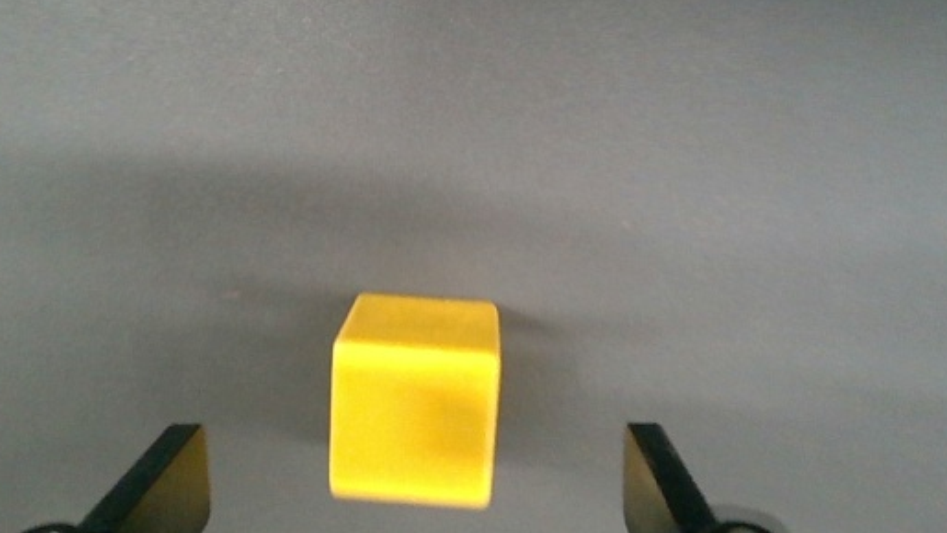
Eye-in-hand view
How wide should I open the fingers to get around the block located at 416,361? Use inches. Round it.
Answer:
2 in
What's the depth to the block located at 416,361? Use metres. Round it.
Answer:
0.21 m
